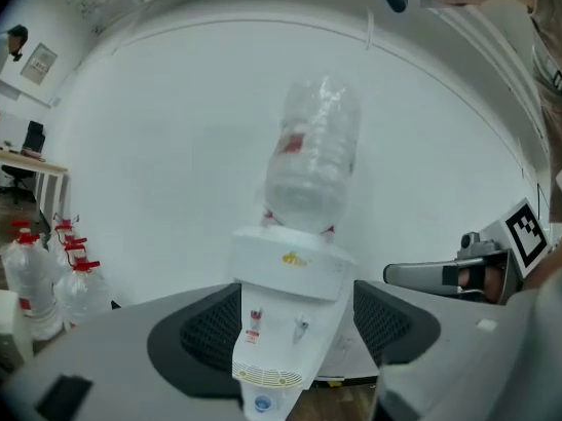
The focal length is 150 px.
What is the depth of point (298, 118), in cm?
40.4
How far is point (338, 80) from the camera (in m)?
0.390
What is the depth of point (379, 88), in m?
0.712
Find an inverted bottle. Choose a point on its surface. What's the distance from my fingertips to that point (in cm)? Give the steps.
Where the fingertips would meet: pixel (311, 274), depth ~ 11.0 cm
Inverted bottle: pixel (311, 162), depth ~ 37.3 cm
Ahead = object depth - fingertip depth = 37.3 - 11.0 = 26.3 cm
Right of the fingertips ~ 1.9 cm
Down from the fingertips ~ -15.4 cm
Distance = sqrt(ahead**2 + right**2 + down**2) = sqrt(26.3**2 + 1.9**2 + (-15.4)**2) = 30.5 cm
